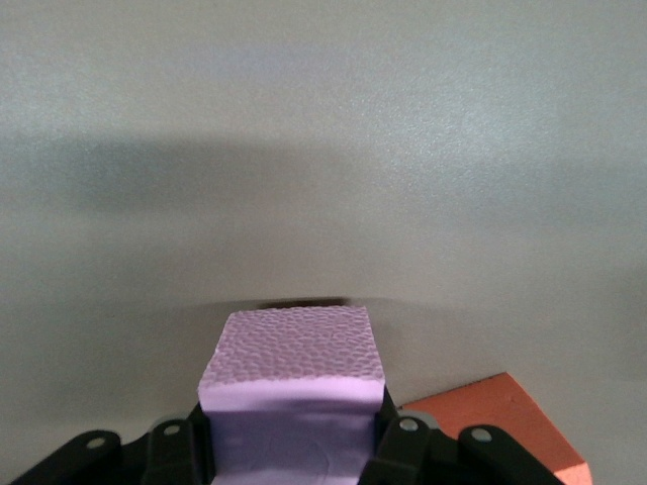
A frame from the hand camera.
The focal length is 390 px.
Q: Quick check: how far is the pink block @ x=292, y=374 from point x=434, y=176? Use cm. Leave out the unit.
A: 11.0
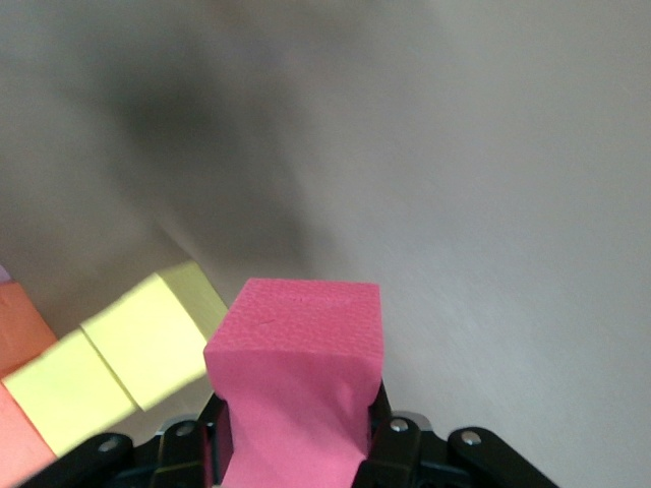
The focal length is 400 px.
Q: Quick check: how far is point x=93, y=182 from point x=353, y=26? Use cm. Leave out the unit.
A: 21.7
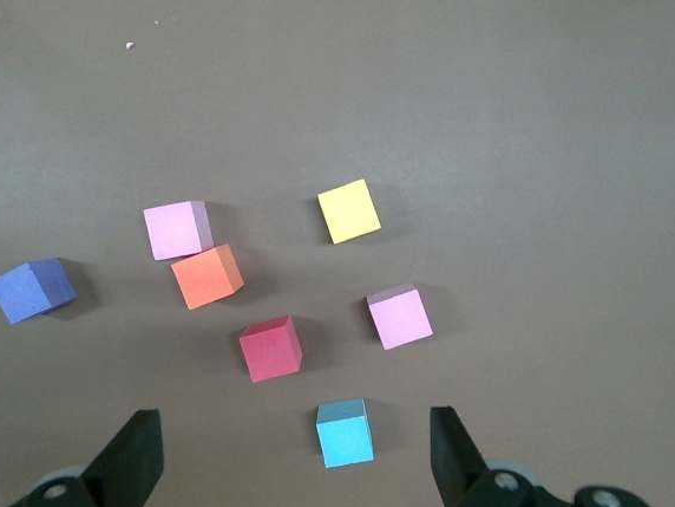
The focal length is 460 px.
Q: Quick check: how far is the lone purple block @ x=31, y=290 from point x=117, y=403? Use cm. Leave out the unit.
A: 19.4
